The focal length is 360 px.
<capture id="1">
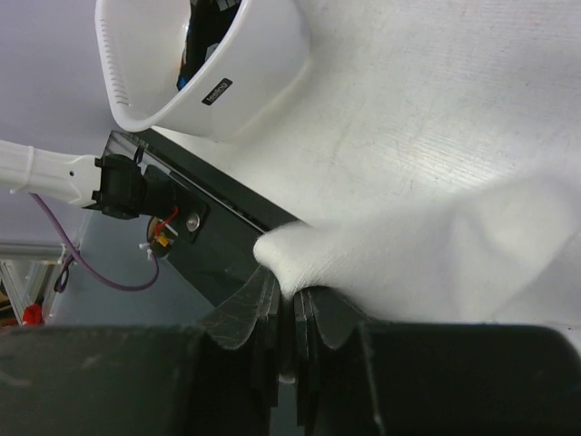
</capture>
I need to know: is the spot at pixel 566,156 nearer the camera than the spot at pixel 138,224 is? yes
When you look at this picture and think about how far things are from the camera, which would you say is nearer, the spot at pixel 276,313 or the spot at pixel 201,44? the spot at pixel 276,313
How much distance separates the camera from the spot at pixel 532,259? approx. 0.304 m
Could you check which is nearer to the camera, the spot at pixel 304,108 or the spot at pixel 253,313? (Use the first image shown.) the spot at pixel 253,313
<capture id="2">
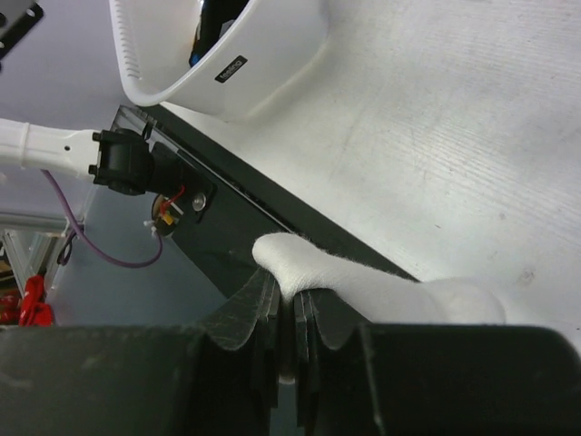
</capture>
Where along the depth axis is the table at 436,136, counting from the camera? approx. 0.368 m
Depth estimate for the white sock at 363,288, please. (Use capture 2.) approx. 0.117 m
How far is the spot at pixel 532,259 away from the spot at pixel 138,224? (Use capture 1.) approx. 0.625 m
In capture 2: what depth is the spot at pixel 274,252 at approx. 0.120 m
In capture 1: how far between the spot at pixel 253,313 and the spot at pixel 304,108 approx. 0.427 m
